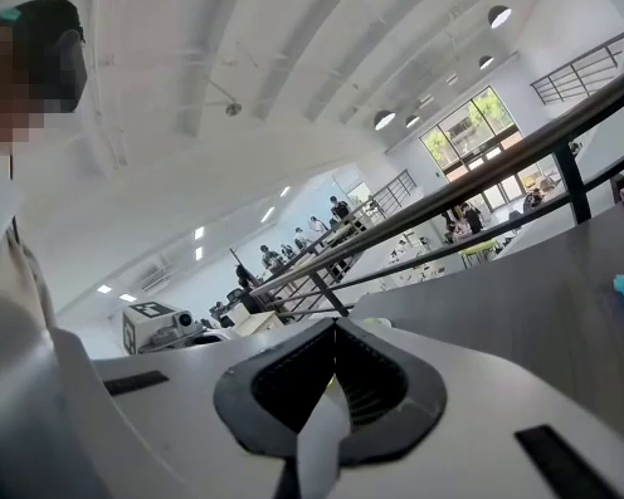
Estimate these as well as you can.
**Distance of the spot at pixel <292, 67> relative to the spot at pixel <401, 67>? (Unit: centimeters) Answer in JSON.**
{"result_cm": 300}

**How much distance separates the camera from the spot at pixel <404, 104>? (Unit: centimeters) Answer in JSON.**
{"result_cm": 459}

**Between the spot at pixel <429, 296> and the spot at pixel <237, 189>, which is at greater depth? Answer in JSON.**
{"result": "spot at pixel <237, 189>"}

**Tell me the distance from the viewpoint to the spot at pixel <401, 67>. (Unit: centimeters) Answer in JSON.**
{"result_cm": 311}

**Can you estimate how far the spot at pixel <217, 177> is from the spot at pixel <237, 189>? (Unit: centimeters) Answer in JSON.**
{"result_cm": 36}

**Less than 450 centimeters from the camera: is that where the spot at pixel <206, 181> is? Answer in JSON.**
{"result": true}

**How far back from the lens is the spot at pixel <217, 177>? (Unit: centimeters) Answer in JSON.**
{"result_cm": 275}

**What's the range from the camera to the spot at pixel <292, 67>? (Unit: centimeters) Answer in JSON.**
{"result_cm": 243}

